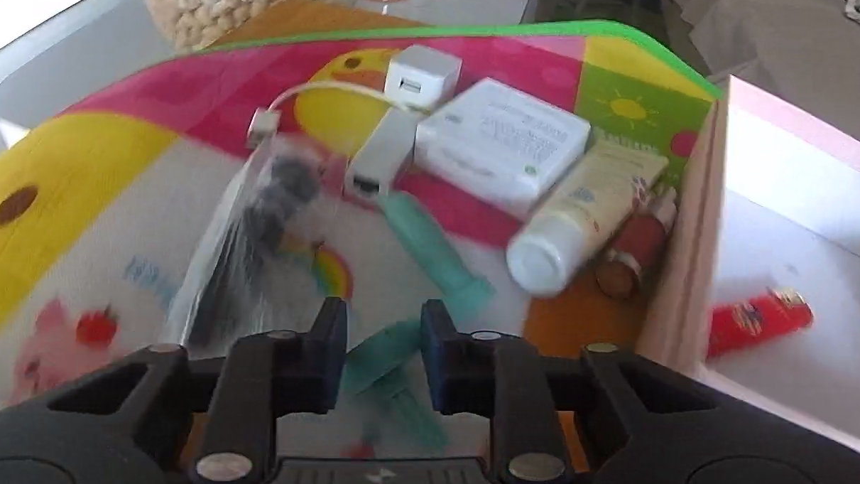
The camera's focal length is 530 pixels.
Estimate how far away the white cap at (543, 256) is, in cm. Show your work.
Real span ≈ 3.3 cm
Edge pixels: (520, 286), (571, 222)
Span in pixels = √((571 - 520)² + (286 - 222)²) = 82 px
Depth = focal length × real span / span in pixels = 530 × 3.3 / 82 = 21.3 cm
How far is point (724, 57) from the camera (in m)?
0.860
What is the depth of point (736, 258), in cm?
22.0
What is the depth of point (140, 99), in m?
0.300
